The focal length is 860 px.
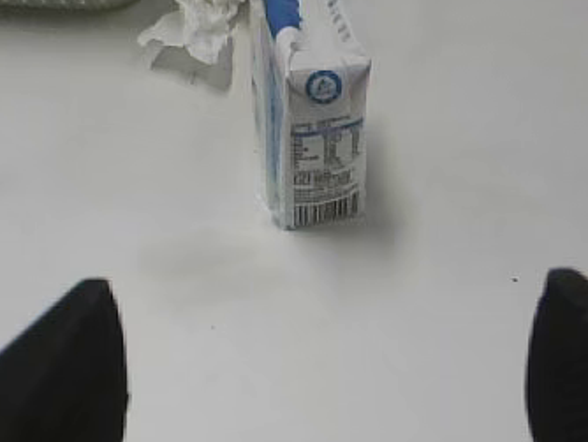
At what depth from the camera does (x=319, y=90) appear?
31.6 centimetres

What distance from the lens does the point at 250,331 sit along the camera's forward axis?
1.194 ft

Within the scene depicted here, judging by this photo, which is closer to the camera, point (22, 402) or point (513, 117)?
point (22, 402)

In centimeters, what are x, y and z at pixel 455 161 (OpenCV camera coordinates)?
(7.9, -2.9, 41.6)

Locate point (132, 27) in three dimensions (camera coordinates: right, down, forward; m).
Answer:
(-0.088, -0.106, 0.473)

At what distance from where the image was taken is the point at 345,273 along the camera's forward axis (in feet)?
1.245

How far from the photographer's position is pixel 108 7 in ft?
1.562

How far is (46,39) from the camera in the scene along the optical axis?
46.8 cm

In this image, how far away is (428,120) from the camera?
0.432 meters

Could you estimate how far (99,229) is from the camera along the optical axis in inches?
15.55

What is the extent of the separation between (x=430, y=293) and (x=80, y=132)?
189mm

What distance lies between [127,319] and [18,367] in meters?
0.277

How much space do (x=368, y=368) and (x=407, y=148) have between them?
120 millimetres

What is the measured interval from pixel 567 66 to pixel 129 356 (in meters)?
0.271

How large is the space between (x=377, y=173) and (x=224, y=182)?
0.073m

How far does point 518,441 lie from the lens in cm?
33.4

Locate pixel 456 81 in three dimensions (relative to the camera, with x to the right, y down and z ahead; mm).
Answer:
(86, -73, 447)

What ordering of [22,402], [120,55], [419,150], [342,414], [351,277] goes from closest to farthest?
[22,402]
[342,414]
[351,277]
[419,150]
[120,55]

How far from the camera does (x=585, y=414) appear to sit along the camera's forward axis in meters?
0.100

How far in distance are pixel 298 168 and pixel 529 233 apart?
115 mm

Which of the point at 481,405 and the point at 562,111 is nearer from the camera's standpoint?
the point at 481,405

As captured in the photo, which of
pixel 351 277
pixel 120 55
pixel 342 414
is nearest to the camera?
pixel 342 414
